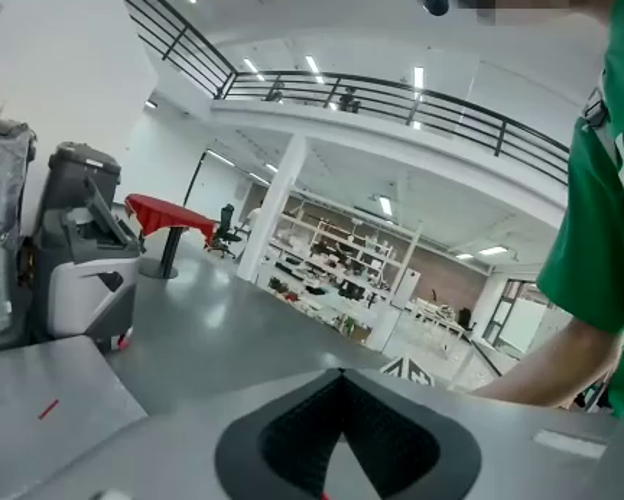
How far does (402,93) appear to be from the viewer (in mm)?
2921

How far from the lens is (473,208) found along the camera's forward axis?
3200 mm

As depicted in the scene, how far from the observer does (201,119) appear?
3.921 meters

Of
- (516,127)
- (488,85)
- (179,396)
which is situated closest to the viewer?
(179,396)

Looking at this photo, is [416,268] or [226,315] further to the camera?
[416,268]

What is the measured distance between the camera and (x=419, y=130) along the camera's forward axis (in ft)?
7.746

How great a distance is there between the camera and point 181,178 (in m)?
5.289

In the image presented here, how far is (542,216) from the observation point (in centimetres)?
179.6

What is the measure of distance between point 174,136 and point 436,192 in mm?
5850

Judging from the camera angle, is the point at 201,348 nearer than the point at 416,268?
Yes

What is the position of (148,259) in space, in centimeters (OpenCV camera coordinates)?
(-210.2, 9.5, 252.7)

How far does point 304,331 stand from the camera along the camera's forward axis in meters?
2.493

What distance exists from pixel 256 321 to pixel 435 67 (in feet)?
19.347

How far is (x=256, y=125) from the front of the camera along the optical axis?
3.476 metres

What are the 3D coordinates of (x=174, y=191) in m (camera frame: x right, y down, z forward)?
(-3.572, -1.519, 5.242)

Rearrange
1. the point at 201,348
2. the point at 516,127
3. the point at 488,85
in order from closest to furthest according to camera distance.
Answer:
the point at 201,348
the point at 516,127
the point at 488,85

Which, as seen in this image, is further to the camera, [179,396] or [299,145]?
[299,145]

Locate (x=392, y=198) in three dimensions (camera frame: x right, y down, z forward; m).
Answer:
(1.646, -1.091, 4.312)

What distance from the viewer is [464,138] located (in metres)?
2.384

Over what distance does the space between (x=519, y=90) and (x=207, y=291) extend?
227.75 inches

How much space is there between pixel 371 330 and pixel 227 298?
1.908m

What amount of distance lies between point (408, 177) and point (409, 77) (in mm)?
3191

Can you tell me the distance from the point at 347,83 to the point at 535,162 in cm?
324.8
